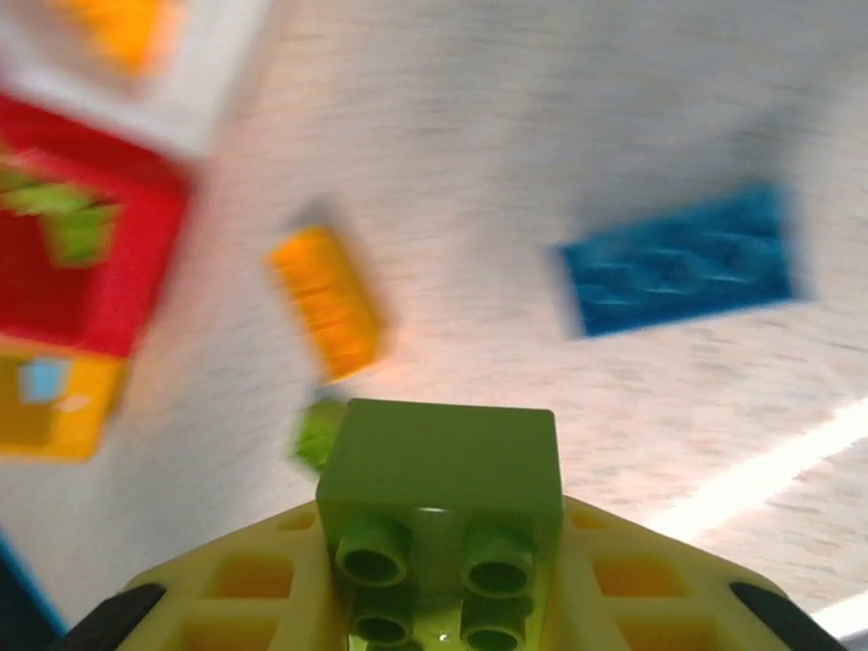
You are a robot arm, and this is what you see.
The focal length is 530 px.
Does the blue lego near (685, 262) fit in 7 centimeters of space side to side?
Yes
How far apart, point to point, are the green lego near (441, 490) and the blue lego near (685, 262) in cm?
As the crow flies, the green lego near (441, 490) to the blue lego near (685, 262) is 11.5 centimeters.
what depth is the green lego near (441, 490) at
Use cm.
Judging by eye, the green lego near (441, 490) is 6.6 centimeters from the camera.
